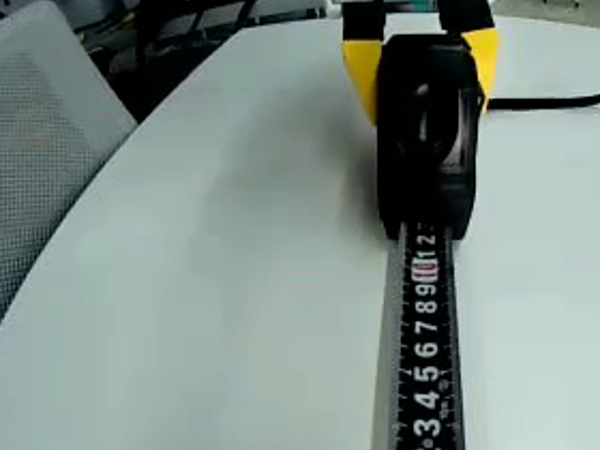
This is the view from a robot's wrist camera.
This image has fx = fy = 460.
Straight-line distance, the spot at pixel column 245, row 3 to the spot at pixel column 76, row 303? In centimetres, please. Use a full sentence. Taking depth into account, the spot at pixel column 245, row 3 and the spot at pixel column 76, row 303 are 96.4 cm apart.
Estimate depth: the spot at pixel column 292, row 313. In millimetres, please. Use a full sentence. Relative to the camera, the spot at pixel column 292, row 313 sits at a depth of 194 mm.
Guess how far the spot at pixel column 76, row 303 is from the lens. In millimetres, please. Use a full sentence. The z-distance from the camera to the spot at pixel column 76, row 303 is 229 mm.
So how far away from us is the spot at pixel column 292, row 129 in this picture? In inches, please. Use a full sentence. The camera sees the spot at pixel column 292, row 129 at a depth of 12.6 in.
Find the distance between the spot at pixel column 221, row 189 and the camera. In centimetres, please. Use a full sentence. The spot at pixel column 221, row 189 sits 27.6 cm from the camera.
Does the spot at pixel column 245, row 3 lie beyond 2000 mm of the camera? Nope
